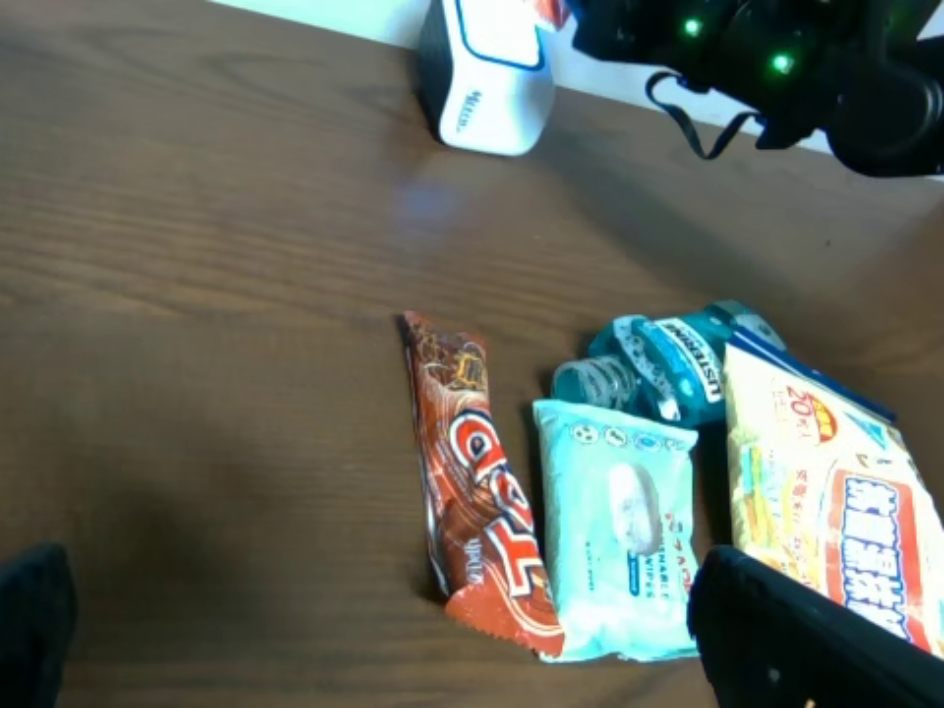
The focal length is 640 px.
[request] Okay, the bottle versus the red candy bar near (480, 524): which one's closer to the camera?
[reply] the red candy bar
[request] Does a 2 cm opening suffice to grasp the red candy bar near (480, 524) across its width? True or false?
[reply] false
